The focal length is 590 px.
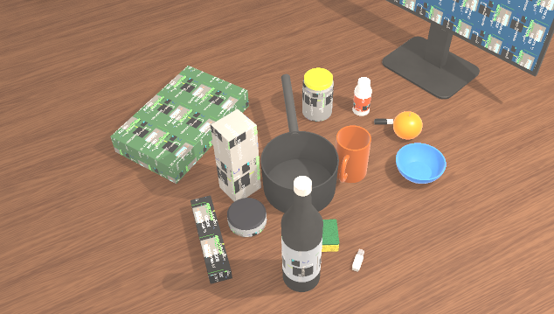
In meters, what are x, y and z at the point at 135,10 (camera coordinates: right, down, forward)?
(-0.447, -0.459, 1.834)

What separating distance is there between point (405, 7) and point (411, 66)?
160mm

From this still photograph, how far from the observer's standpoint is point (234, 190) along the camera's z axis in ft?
4.245

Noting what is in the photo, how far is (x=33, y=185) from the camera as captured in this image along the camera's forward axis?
1379 mm

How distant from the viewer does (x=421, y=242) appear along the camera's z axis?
1257 millimetres

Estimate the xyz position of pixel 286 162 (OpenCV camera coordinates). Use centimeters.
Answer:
(2.2, 1.2, 140.5)

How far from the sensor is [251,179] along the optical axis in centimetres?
131.2

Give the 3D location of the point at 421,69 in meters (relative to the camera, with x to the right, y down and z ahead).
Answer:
(0.390, -0.236, 1.603)

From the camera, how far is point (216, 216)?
1.269 metres

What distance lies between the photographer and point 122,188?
1369mm

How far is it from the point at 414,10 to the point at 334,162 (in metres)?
0.503

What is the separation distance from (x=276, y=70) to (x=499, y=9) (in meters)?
0.585

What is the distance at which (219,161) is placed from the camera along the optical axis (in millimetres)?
1274

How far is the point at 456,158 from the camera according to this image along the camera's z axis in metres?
1.407

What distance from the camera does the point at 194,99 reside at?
1.478 metres
